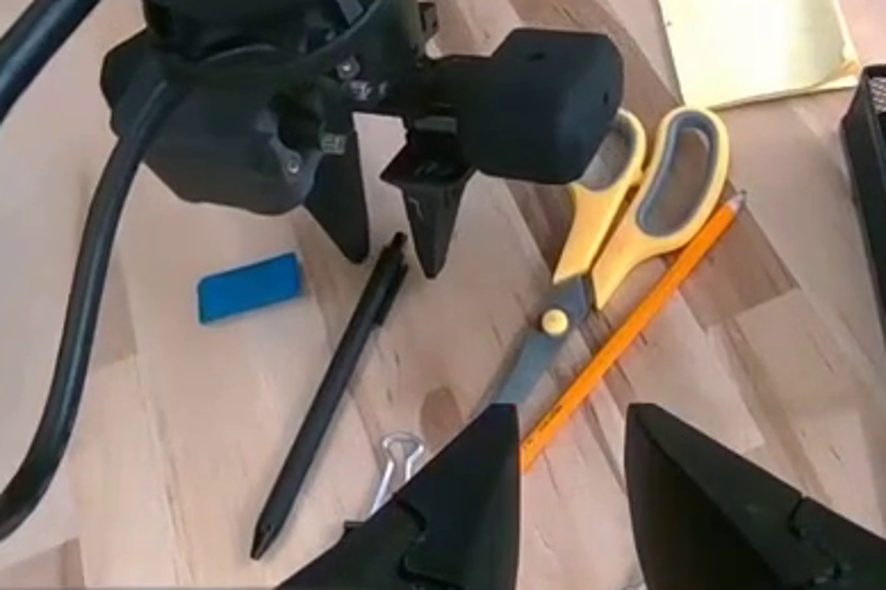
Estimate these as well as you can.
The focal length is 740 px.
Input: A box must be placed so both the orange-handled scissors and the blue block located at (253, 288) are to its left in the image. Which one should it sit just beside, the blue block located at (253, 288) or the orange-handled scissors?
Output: The orange-handled scissors
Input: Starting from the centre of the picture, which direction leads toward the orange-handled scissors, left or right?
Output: Right
